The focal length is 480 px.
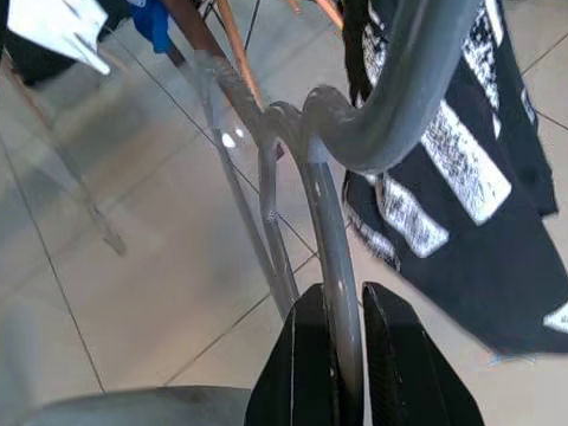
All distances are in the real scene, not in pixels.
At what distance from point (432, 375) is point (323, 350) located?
17 millimetres

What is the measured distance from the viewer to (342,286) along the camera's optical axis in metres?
0.086

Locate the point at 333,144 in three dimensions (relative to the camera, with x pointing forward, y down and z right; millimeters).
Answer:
(77, -11, 8)

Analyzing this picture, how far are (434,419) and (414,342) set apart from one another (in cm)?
1.4

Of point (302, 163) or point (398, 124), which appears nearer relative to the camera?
point (398, 124)

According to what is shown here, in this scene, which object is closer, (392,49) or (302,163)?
(392,49)

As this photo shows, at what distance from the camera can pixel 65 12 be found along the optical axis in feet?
2.384

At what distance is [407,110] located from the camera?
60 mm

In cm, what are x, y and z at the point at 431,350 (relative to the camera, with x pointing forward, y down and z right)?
(7.7, 2.2, 2.4)

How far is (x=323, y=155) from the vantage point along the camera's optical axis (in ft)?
0.302

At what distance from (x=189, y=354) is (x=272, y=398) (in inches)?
41.62

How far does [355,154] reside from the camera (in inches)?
2.79

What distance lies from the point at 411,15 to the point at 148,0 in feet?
3.553

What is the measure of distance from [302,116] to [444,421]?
0.189ft

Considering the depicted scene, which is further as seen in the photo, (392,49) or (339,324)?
(339,324)

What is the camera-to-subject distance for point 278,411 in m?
0.067

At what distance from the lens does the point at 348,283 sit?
8.8 centimetres

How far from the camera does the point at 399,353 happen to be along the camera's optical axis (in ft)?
0.243

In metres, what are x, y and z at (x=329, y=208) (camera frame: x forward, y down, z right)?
(0.093, -0.001, 0.009)

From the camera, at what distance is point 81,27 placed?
770 millimetres

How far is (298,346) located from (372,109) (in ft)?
0.126
